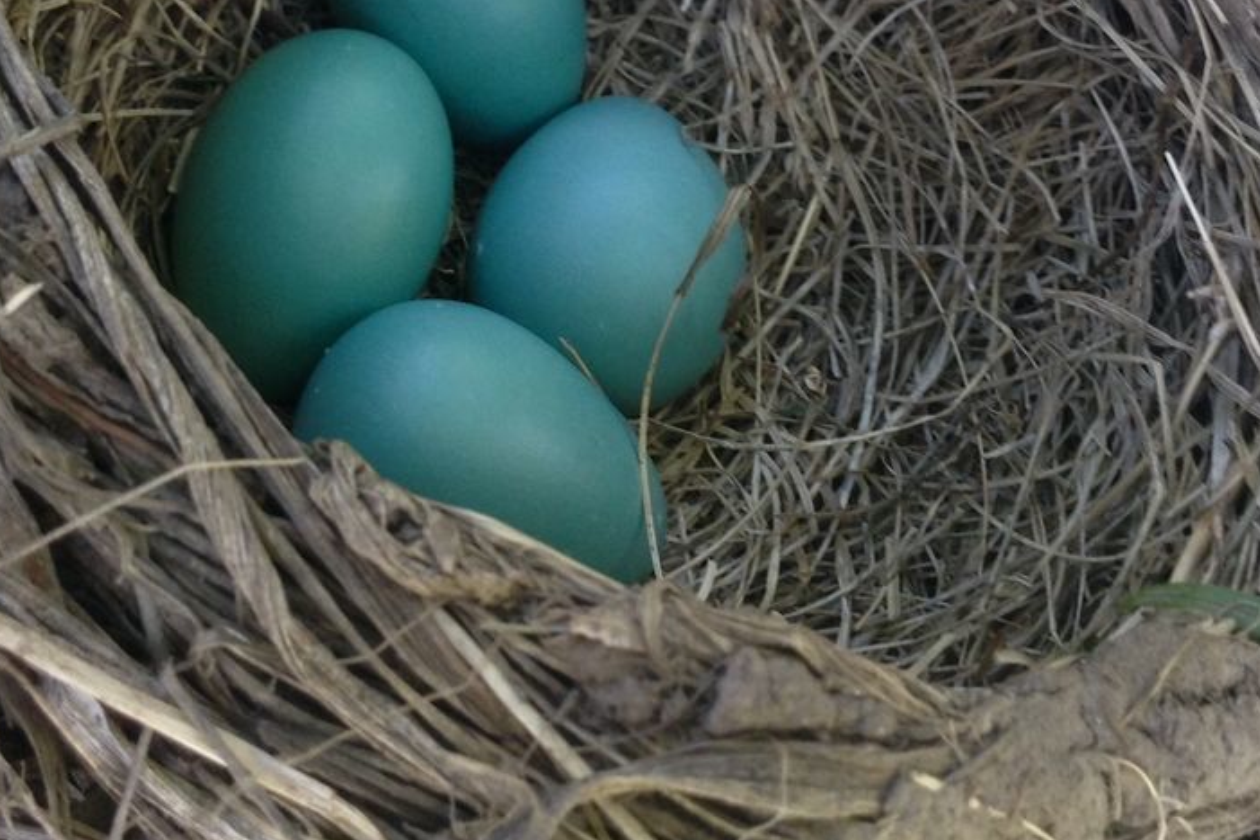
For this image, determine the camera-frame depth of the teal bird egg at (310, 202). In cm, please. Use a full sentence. Looking through the camera, the teal bird egg at (310, 202) is about 19.9 cm away.
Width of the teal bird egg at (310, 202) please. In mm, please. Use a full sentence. The true width of the teal bird egg at (310, 202) is 21 mm.
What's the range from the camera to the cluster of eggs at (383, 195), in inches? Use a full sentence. Relative to the camera, the cluster of eggs at (383, 195) sits at a depth of 7.9 in.
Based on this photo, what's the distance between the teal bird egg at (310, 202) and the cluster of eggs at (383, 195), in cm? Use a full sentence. distance from the teal bird egg at (310, 202) to the cluster of eggs at (383, 195) is roughly 0.6 cm
